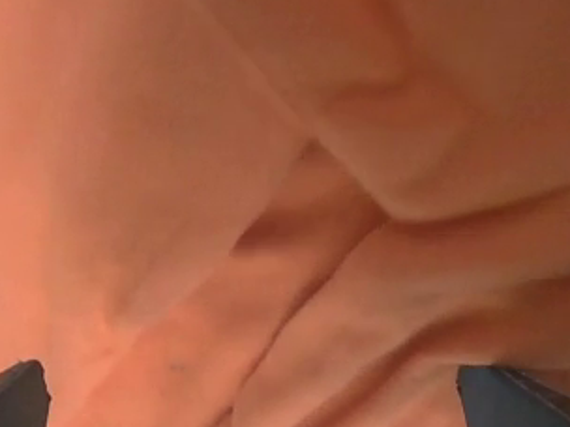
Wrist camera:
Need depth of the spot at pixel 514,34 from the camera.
The spot at pixel 514,34 appears at a camera distance of 115 mm.
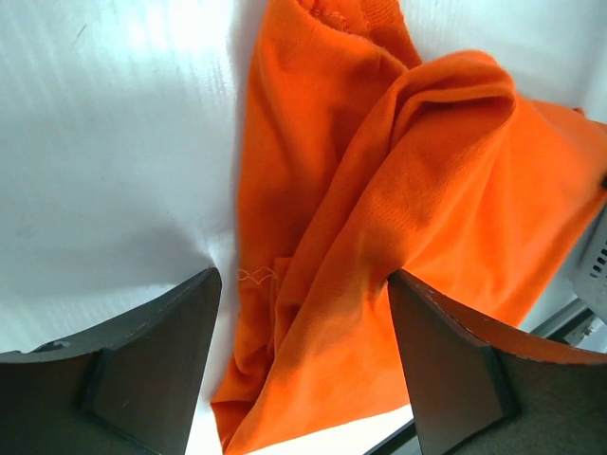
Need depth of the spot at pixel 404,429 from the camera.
The spot at pixel 404,429 appears at a camera distance of 356 mm.
